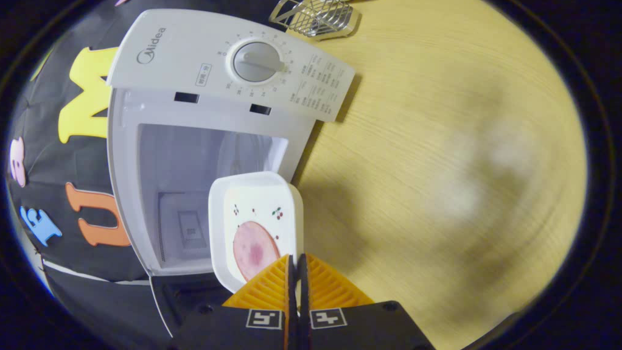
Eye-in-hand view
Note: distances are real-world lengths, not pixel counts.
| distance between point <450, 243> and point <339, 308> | 0.11 m |
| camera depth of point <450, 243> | 0.11 m |
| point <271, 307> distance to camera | 0.07 m |
